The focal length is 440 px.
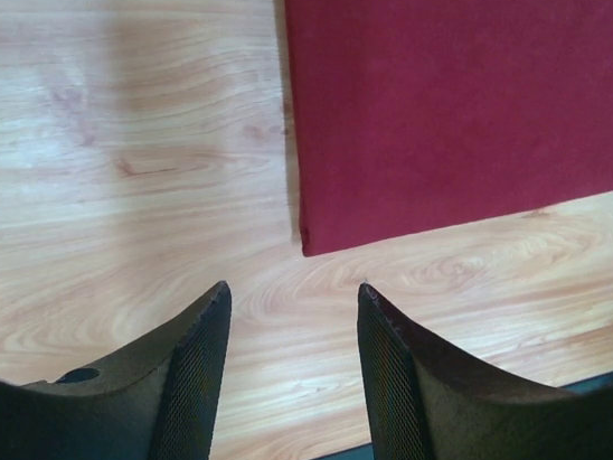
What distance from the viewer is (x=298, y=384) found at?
29.9cm

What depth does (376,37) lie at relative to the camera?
20.1 centimetres

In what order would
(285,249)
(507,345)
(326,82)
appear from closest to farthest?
(326,82), (285,249), (507,345)

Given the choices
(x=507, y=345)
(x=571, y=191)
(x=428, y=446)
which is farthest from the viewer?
(x=507, y=345)

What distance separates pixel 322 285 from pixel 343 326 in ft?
0.13

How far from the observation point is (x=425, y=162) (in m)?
0.24

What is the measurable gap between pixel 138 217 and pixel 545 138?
234 millimetres

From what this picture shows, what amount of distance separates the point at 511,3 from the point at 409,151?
8.6 centimetres

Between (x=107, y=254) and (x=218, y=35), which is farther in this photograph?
(x=107, y=254)

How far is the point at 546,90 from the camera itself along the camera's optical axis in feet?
0.82

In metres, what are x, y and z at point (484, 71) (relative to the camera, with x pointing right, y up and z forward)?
(0.094, 0.083, 0.231)

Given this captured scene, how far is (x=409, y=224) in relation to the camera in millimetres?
259

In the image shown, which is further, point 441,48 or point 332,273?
point 332,273

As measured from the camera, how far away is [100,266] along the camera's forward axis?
21.2cm

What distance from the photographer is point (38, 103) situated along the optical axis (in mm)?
171

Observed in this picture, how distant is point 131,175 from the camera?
196mm

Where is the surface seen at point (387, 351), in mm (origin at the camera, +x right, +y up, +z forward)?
(18, -28, 99)

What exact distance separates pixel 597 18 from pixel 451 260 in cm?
15.6

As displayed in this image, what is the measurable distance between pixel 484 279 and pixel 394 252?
0.09 metres

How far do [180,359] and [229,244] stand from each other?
0.15 meters

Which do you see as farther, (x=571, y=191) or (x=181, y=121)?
(x=571, y=191)

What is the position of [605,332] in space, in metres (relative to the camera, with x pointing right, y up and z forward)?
(0.276, -0.095, 0.403)

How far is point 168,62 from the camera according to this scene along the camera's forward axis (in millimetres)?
180
